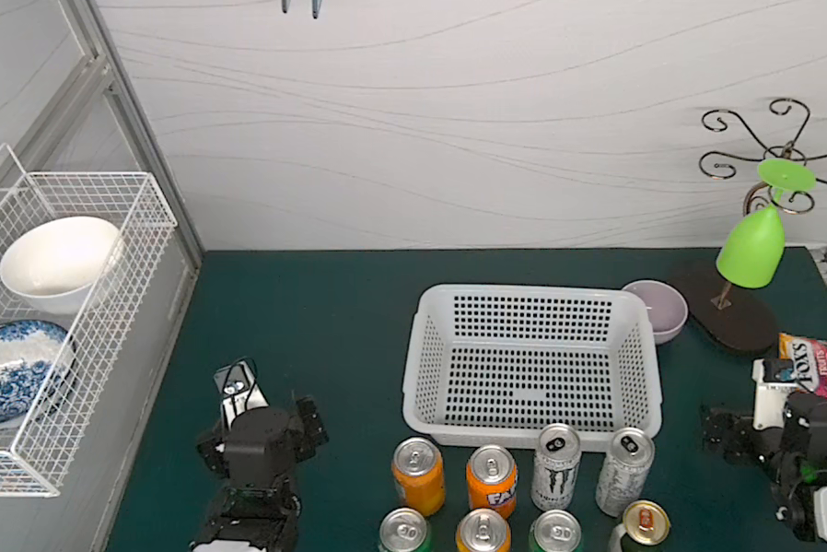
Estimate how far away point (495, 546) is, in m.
0.785
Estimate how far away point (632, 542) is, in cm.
78.9
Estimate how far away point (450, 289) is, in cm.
105.7
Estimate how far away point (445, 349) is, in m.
1.090
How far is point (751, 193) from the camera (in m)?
1.002
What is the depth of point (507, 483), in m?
0.839
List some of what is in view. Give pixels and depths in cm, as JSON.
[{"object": "orange soda can yellow band", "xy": [420, 472], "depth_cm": 84.5}, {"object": "green gold-top can", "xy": [634, 543], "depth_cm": 78.8}, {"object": "orange soda can back", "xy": [484, 534], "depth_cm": 78.8}, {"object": "white perforated plastic basket", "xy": [477, 351], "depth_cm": 110.2}, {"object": "purple bowl", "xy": [668, 306], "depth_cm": 112.1}, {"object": "green lamp with dark base", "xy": [741, 317], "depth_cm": 114.0}]
